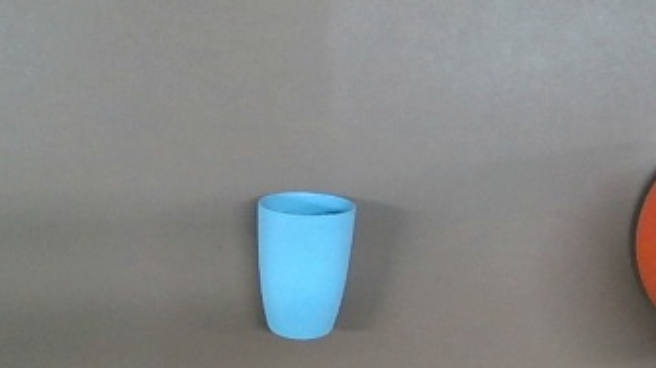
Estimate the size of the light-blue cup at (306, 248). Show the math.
True span ≈ 11.8 cm
Edge pixels: (306, 192), (306, 339)
Apparent span = 339 - 192 = 147 px
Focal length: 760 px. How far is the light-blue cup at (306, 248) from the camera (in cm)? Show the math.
Distance = focal length × true span / apparent span = 760 × 11.8 / 147 = 61.0 cm
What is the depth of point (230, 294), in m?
0.639
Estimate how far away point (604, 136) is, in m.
0.621
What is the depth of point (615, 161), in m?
0.624
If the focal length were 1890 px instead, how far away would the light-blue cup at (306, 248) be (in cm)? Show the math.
Distance = focal length × true span / apparent span = 1890 × 11.8 / 147 = 151.7 cm
